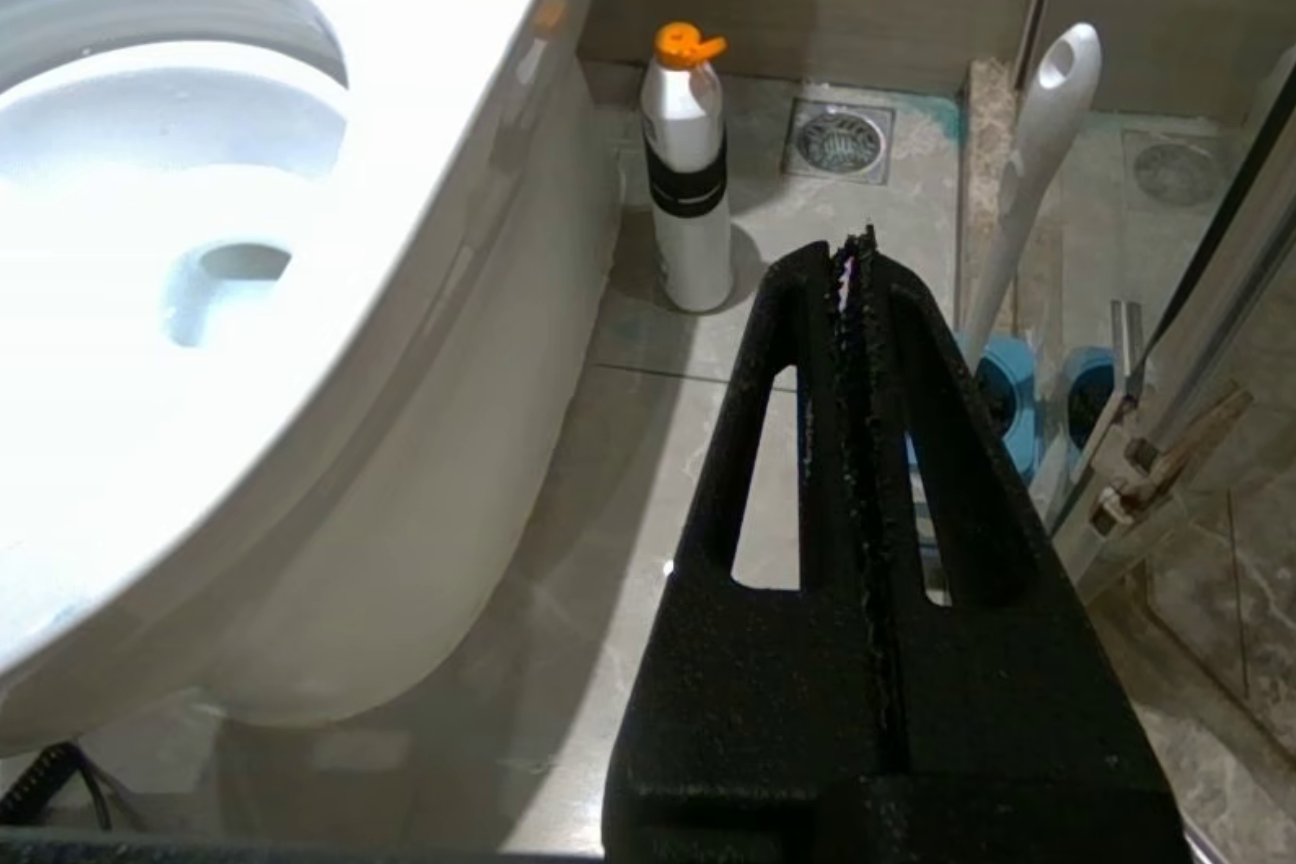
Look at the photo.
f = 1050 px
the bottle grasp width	6 cm
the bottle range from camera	74 cm
